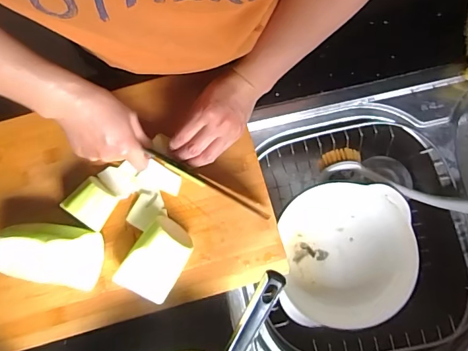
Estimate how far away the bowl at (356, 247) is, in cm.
60.7
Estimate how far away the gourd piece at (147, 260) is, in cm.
47.8
